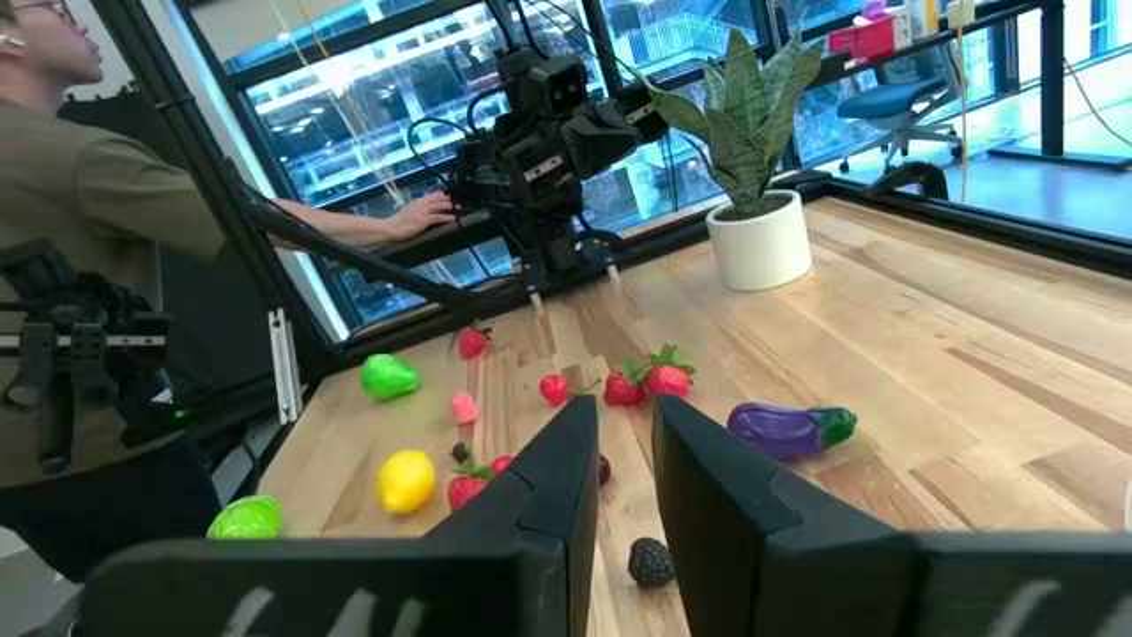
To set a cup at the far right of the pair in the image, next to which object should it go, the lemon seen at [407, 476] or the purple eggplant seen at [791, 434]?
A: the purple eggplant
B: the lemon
A
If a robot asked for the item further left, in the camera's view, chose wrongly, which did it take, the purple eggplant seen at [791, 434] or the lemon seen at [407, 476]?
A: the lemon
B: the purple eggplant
B
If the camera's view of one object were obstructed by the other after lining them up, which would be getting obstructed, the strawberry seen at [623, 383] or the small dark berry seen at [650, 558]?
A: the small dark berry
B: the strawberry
B
